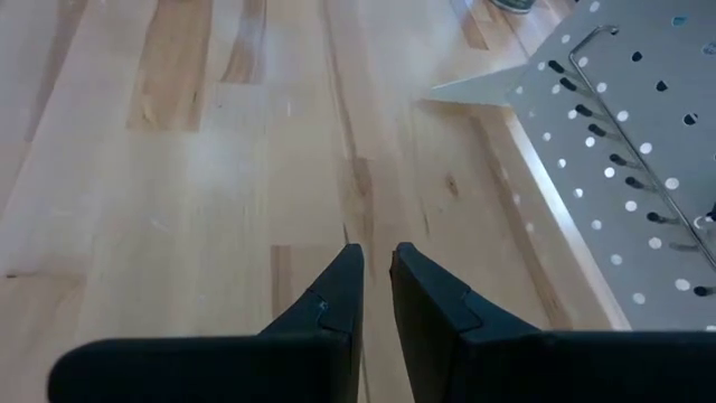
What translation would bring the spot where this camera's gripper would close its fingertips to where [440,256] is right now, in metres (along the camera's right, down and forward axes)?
(0.042, 0.017, 0.119)

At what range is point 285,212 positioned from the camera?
0.219 m

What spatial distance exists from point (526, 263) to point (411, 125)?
12.9 cm

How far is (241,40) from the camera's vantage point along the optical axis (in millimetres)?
289

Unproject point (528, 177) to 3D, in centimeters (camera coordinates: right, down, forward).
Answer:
(13.6, -1.8, 28.5)

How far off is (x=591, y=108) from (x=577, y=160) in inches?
1.42

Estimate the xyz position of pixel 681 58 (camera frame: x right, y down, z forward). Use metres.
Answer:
(0.179, -0.077, 0.198)

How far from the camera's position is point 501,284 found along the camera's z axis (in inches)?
8.99

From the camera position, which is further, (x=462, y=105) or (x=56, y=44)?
(x=462, y=105)

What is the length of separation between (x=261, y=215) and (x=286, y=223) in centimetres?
1.6

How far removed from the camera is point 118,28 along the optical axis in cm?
26.4

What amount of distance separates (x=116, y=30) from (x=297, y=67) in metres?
0.131

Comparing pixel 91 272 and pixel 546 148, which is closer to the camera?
pixel 91 272

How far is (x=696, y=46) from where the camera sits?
0.632ft

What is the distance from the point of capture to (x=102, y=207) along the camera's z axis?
194 millimetres

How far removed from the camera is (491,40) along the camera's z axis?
0.381 meters

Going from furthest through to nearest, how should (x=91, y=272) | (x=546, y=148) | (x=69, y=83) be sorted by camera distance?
(x=546, y=148), (x=69, y=83), (x=91, y=272)

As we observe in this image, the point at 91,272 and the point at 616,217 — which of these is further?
the point at 616,217

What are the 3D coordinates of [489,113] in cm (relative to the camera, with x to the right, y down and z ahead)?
(11.6, -7.5, 31.5)

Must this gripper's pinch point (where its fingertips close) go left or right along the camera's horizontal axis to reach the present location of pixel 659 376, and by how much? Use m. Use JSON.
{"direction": "right", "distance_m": 0.020}

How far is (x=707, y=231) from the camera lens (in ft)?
0.610

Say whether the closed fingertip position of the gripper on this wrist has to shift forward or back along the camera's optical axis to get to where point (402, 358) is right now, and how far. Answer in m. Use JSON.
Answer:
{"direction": "forward", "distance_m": 0.081}

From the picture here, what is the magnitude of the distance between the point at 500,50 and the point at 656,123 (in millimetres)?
199

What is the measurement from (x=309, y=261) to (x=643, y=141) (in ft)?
0.690

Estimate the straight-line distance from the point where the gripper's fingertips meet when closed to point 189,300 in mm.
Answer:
122

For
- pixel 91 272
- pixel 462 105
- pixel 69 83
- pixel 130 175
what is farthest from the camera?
pixel 462 105

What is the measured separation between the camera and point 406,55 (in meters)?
0.331
